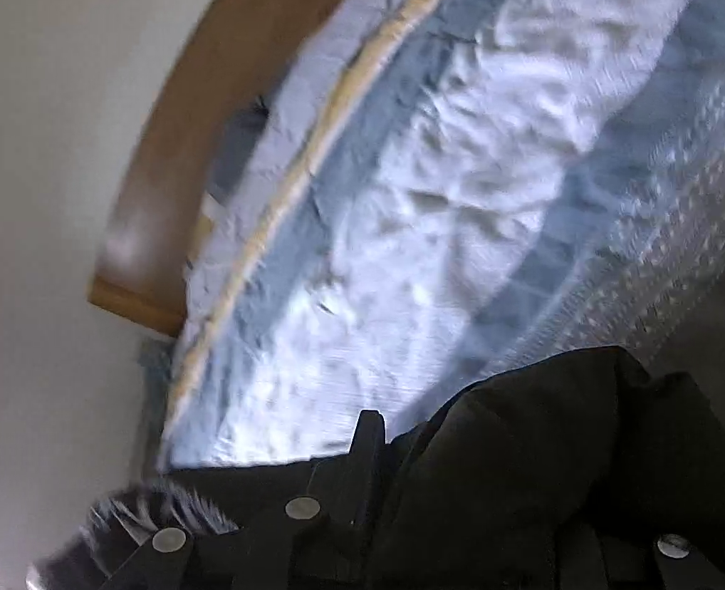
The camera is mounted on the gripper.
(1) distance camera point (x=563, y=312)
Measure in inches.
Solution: 6.8
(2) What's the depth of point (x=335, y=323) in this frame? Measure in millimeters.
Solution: 423
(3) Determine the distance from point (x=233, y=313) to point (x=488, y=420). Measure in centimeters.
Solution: 88.4
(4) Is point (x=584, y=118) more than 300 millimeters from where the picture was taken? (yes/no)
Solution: No
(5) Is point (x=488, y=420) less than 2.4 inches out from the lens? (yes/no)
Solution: No
